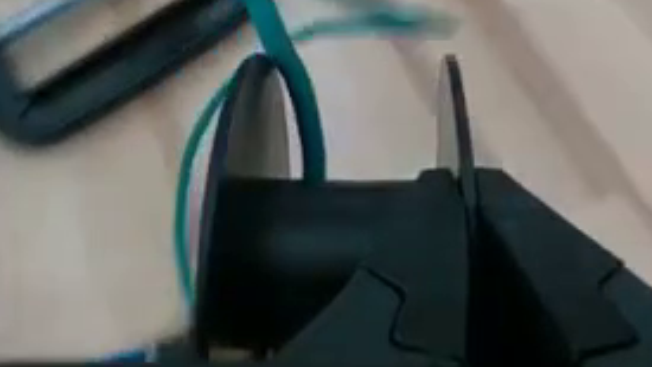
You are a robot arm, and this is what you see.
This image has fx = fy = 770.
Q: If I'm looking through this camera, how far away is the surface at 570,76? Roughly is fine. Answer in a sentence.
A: The range from the camera to the surface at 570,76 is 33cm.
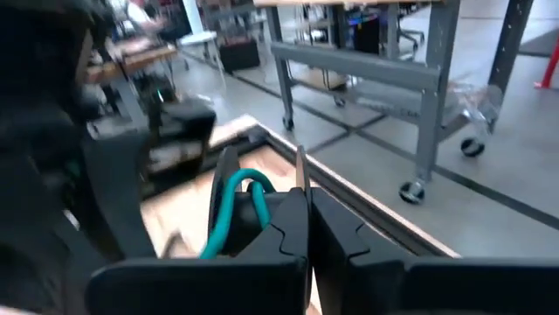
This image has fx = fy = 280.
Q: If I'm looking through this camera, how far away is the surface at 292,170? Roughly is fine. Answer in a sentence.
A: The range from the camera to the surface at 292,170 is 57cm.
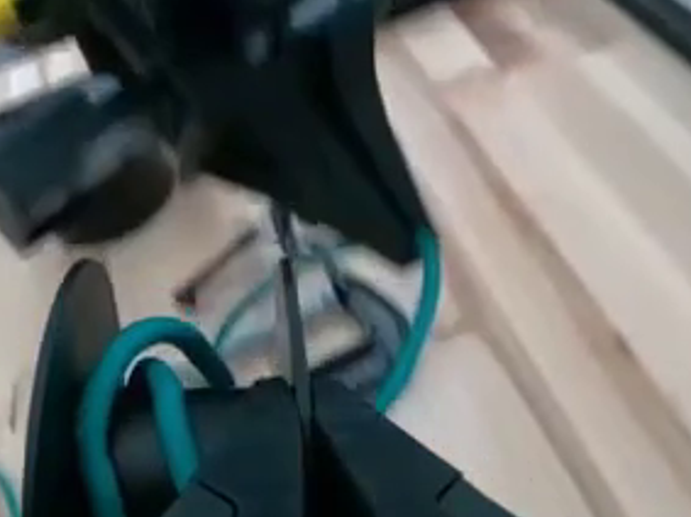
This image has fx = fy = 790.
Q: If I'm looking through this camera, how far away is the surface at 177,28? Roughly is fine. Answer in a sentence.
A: The range from the camera to the surface at 177,28 is 22cm.
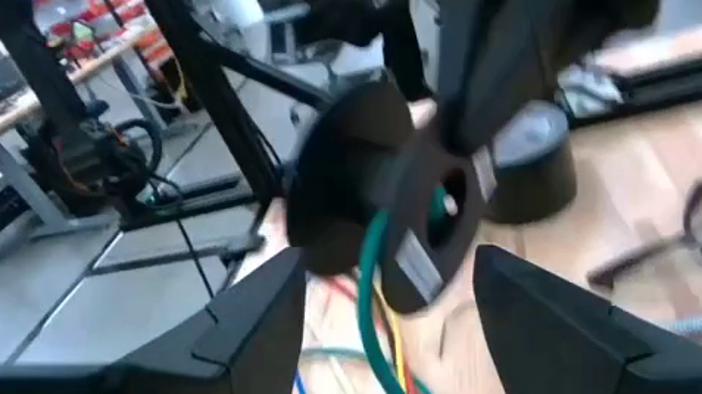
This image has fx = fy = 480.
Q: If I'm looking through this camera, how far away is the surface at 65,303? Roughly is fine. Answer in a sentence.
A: The range from the camera to the surface at 65,303 is 238cm.
